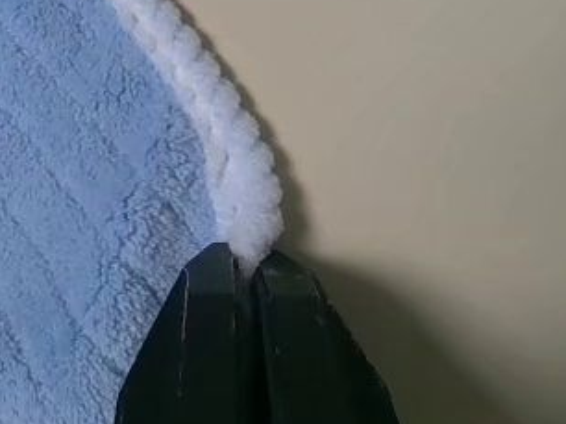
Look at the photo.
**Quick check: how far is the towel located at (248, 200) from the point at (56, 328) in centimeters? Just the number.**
3.9

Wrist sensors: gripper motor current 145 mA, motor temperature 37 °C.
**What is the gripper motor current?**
145 mA

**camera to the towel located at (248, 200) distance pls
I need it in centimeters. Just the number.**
11.6

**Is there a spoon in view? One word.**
No

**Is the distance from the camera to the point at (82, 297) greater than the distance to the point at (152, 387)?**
Yes.

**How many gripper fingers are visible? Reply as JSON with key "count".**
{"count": 2}

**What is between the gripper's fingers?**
The cloth's white edge

